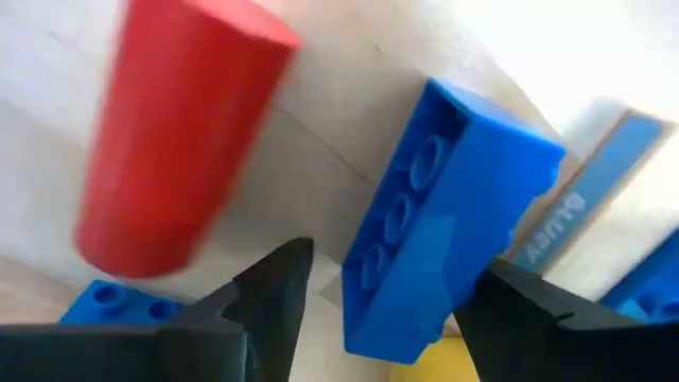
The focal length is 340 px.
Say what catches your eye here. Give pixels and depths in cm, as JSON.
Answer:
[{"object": "red cylinder", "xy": [174, 138], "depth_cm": 6.4}, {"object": "blue brick", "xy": [440, 216], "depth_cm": 7.0}]

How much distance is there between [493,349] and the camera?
7.7cm

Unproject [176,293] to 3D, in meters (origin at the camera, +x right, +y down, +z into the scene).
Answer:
(-0.057, 0.034, 0.117)

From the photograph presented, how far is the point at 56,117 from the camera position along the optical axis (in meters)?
0.09

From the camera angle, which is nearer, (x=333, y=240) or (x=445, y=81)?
(x=445, y=81)

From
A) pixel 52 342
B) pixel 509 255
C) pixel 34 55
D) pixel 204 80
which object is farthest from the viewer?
pixel 509 255

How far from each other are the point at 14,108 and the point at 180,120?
0.06 m

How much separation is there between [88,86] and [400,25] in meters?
0.08

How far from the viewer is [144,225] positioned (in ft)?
0.24

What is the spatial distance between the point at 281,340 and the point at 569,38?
0.10 m

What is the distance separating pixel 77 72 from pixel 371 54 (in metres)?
0.07

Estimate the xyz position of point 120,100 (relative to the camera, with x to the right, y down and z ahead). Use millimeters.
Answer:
(-41, -17, 62)

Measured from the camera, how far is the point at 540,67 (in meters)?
0.08

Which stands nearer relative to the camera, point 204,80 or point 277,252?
point 204,80

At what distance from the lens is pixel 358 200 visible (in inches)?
3.98

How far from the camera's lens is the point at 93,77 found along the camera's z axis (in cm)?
8.2

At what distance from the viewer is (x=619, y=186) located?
0.09 metres

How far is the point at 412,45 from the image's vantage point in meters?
0.08
